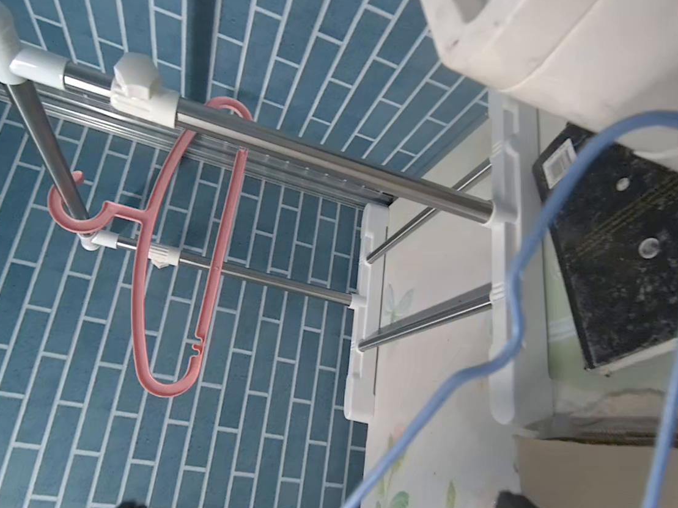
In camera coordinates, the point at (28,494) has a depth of 538 mm.
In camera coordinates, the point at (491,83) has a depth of 164 mm.
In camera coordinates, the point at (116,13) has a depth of 544 mm.
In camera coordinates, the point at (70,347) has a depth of 605 mm.
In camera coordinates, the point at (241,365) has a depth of 704 mm.
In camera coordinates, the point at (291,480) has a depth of 688 mm.
